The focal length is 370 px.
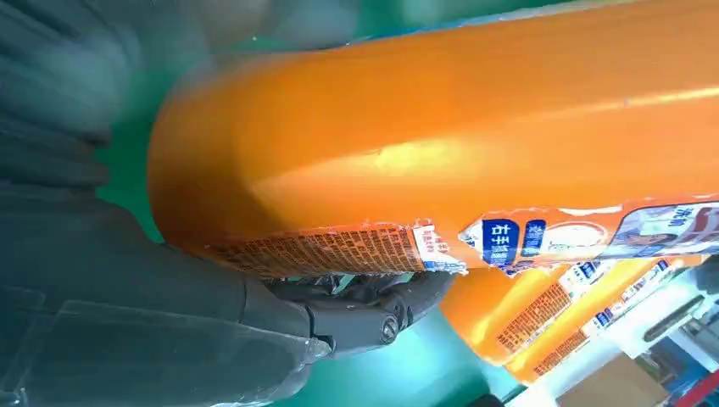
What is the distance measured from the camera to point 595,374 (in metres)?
0.871

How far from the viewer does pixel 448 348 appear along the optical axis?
0.396 meters

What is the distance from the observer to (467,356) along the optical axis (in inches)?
17.14

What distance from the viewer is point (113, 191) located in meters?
0.152

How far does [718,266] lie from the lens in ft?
2.226

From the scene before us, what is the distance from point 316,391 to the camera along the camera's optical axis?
332 millimetres

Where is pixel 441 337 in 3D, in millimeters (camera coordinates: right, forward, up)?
(83, 373, -135)

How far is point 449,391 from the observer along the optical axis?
0.480m

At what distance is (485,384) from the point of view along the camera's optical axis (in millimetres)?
527

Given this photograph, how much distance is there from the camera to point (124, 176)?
0.150m
